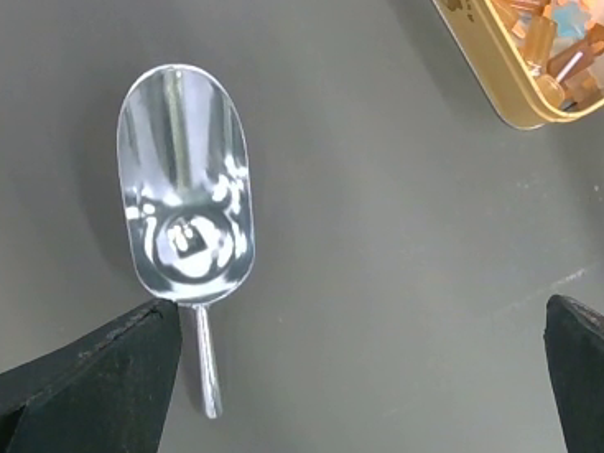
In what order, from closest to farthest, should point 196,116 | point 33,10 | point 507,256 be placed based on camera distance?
1. point 196,116
2. point 33,10
3. point 507,256

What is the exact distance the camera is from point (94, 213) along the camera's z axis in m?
0.346

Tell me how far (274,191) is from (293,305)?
0.207 ft

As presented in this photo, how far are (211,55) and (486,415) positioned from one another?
25.5 centimetres

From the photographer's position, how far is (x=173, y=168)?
296 mm

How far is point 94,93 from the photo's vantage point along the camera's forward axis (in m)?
0.343

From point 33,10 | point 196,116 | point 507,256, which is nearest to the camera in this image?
point 196,116

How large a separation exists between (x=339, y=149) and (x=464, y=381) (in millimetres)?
151

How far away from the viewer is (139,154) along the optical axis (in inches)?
11.31

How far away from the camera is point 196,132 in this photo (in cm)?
29.2

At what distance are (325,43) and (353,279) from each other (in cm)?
12.9

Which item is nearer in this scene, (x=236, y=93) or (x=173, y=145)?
(x=173, y=145)

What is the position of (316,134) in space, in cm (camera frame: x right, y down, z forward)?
(0.9, -5.0, 35.1)

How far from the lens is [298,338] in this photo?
0.357 m

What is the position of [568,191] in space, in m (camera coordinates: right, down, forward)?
(0.155, -0.020, 0.362)

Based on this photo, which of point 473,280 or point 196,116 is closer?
point 196,116

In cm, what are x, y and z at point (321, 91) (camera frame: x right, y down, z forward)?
(1.1, -7.3, 35.0)

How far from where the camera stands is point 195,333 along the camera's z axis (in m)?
0.350

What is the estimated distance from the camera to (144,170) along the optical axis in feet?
0.957

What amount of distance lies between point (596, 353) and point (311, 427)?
0.270 metres

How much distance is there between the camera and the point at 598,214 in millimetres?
364

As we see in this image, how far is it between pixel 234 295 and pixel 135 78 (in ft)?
0.412
